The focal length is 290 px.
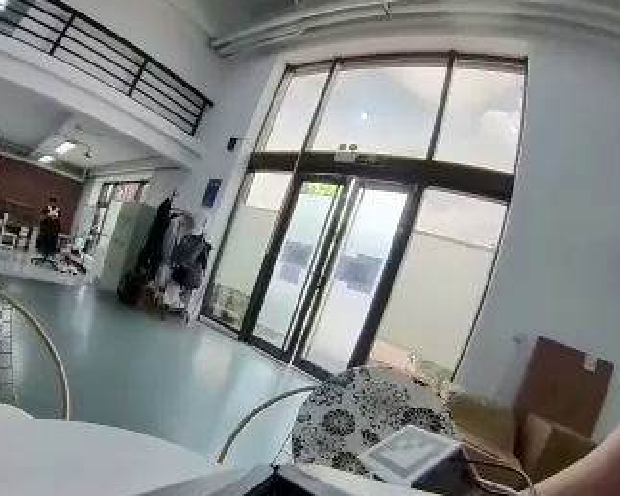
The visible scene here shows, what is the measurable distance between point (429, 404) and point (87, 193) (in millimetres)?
6677

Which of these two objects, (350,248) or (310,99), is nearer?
(350,248)

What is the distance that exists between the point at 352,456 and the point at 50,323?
2754 mm

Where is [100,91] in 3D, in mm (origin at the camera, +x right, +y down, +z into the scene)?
(-2490, -2128, 3065)

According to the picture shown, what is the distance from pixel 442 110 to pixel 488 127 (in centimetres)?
55.2

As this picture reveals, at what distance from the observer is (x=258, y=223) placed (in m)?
3.957

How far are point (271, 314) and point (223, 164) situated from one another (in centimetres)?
225.6

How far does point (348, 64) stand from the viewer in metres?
4.079

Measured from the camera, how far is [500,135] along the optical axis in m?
2.916

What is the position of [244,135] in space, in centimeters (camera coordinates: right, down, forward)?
(-88.3, -161.8, 410.0)

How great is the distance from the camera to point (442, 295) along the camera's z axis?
2.786 m

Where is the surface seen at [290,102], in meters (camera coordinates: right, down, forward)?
(-0.249, -2.199, 4.377)

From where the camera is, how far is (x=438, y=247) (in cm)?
294.5

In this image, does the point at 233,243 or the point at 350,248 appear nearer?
the point at 350,248

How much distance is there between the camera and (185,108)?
4.312 m

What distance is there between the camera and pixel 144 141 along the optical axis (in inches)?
150.06

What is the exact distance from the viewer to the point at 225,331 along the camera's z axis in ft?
12.000

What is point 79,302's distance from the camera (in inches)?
106.68

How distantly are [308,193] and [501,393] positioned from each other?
3.039 meters

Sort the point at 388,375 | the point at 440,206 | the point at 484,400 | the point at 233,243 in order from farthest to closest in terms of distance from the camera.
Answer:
the point at 233,243 → the point at 440,206 → the point at 484,400 → the point at 388,375

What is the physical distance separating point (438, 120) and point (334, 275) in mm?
2151

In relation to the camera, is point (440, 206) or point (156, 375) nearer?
point (156, 375)

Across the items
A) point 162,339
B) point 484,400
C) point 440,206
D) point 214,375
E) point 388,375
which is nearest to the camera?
point 388,375
